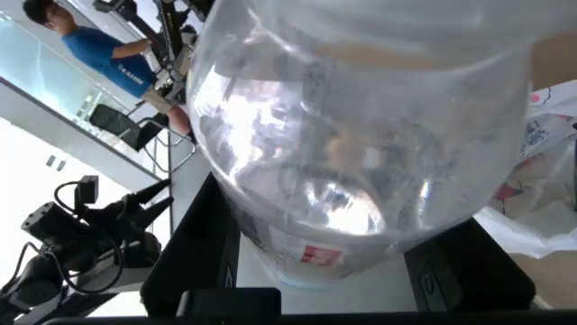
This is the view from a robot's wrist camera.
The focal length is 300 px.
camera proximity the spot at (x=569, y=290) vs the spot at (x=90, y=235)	the spot at (x=569, y=290)
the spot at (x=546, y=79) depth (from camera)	52.9cm
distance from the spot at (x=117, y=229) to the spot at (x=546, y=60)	83.8cm
